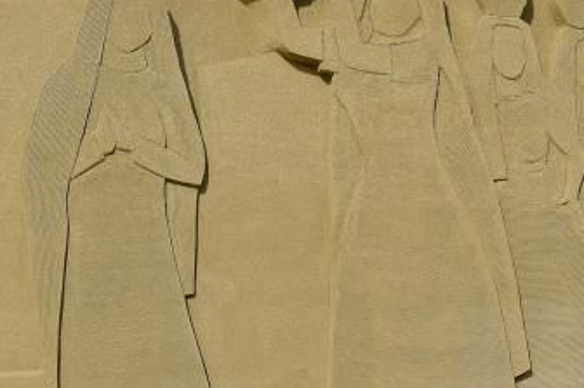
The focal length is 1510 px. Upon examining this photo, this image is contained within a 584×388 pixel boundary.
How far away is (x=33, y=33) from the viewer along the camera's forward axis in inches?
381

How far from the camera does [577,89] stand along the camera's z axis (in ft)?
33.7

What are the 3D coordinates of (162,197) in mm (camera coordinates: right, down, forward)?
(-807, 19, 9521)

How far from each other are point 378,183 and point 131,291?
1685 millimetres

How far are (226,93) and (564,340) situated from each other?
274cm

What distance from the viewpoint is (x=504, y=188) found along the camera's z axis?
32.6ft

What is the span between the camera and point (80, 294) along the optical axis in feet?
30.6

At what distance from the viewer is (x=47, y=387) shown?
30.7ft

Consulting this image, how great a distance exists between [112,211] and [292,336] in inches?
55.3

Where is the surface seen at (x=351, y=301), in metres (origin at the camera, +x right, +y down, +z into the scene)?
(0.38, 0.68, 9.60)

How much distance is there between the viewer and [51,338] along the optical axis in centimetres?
930

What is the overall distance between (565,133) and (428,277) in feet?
4.77

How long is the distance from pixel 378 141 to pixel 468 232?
0.82m

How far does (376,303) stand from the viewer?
31.4 ft

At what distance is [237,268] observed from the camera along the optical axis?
31.8 feet

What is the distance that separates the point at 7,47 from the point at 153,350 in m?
2.15

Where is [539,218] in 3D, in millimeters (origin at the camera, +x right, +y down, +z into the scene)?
(1646, 164, 9999)

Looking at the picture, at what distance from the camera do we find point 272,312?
9.71 m
